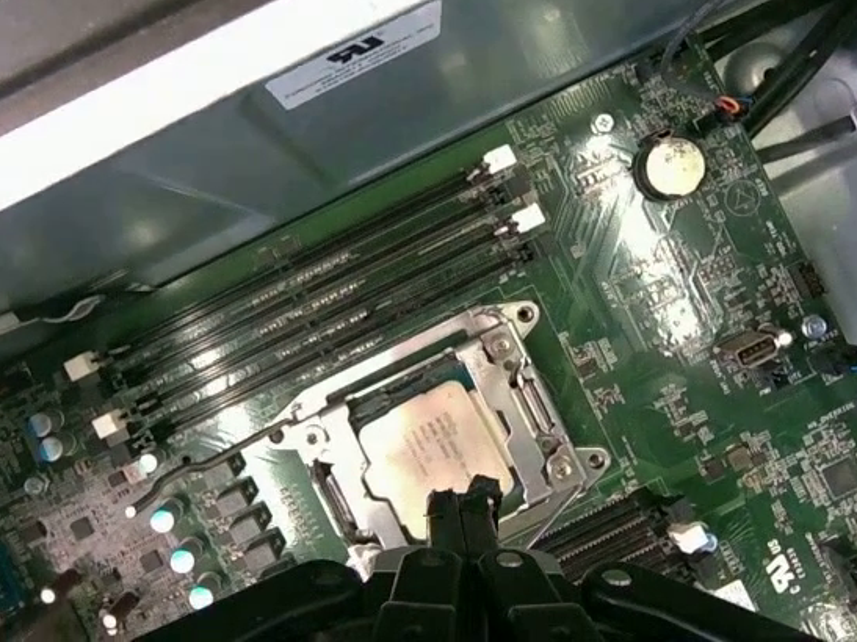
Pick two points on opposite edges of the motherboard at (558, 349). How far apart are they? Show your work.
Actual size ≈ 27.7 cm
Edge pixels: (41, 348), (842, 350)
Apparent size = √((842 - 41)² + (350 - 348)²) = 801 px
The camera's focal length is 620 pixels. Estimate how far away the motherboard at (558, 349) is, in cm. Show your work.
Depth = focal length × actual size / apparent size = 620 × 27.7 / 801 = 21.4 cm
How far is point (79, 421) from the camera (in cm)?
21.3
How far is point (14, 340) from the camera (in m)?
0.190
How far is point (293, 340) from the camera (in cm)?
21.2
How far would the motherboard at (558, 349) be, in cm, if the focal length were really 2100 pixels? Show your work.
Depth = focal length × actual size / apparent size = 2100 × 27.7 / 801 = 72.6 cm
